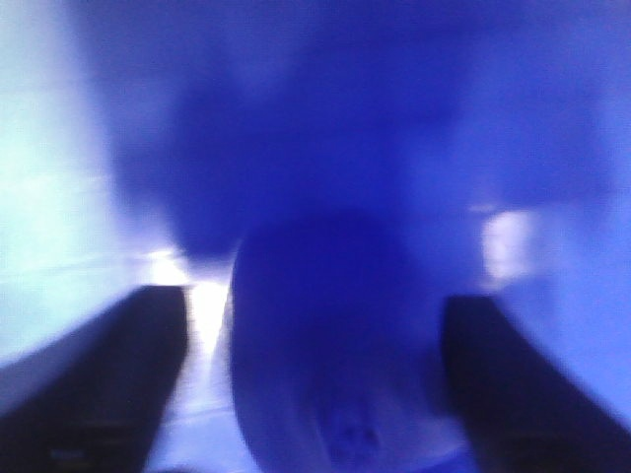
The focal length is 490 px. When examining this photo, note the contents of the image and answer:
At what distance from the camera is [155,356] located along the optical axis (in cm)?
9.5

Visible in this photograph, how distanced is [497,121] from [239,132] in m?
0.08

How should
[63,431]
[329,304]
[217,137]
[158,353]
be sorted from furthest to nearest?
[217,137] > [329,304] > [158,353] > [63,431]

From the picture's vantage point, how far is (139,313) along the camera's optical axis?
9.8 centimetres

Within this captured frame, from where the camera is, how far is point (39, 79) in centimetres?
14.2

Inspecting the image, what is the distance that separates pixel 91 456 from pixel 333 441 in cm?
6.0

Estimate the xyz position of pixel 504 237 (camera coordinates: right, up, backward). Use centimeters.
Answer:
(6.4, -0.7, -15.8)

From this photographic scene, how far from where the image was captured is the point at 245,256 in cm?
16.1

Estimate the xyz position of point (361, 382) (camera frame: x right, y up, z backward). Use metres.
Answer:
(0.014, -0.043, -0.127)

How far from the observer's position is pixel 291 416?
14.0 cm

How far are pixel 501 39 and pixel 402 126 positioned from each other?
0.04 metres

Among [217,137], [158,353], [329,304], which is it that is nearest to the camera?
[158,353]

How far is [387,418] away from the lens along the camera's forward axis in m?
0.11

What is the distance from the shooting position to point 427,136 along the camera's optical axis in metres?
0.16

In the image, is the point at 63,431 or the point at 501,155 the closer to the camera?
the point at 63,431

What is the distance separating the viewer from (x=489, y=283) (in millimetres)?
162

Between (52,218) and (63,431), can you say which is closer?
(63,431)

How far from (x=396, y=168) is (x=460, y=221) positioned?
28 millimetres

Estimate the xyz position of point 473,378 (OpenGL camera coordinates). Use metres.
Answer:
(0.030, -0.030, -0.089)

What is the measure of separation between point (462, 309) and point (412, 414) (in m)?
0.03

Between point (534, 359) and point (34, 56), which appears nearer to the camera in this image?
point (534, 359)

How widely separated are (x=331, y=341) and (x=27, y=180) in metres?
0.10

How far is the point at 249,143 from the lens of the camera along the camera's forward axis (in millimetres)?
160
